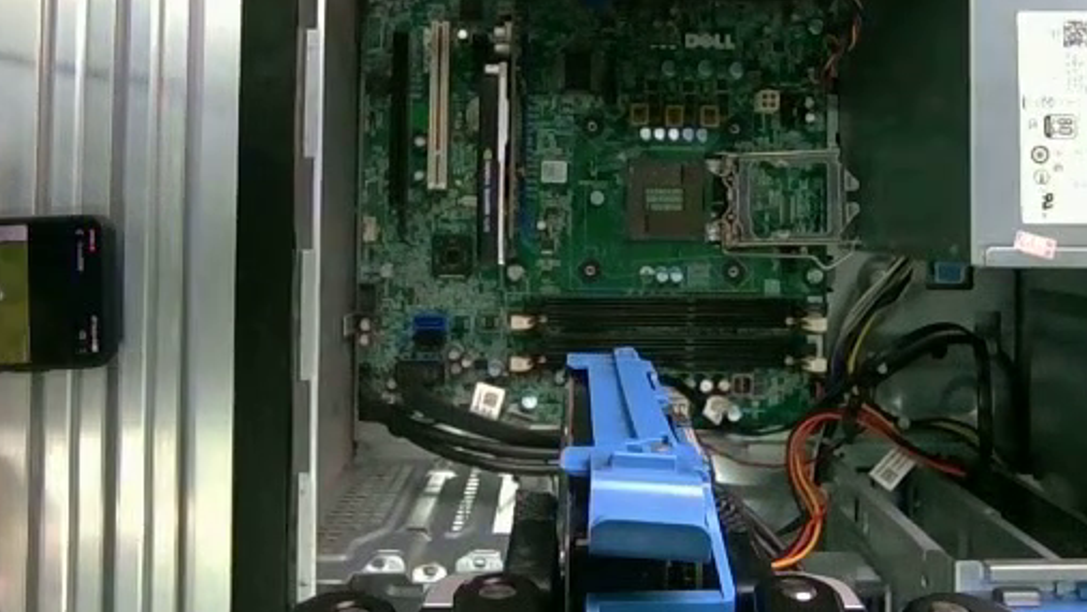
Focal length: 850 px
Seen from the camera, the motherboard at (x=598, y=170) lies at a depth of 44.4 cm.
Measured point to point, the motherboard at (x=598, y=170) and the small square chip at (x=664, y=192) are 3.6 cm apart.
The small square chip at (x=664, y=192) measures 4.0 cm across.
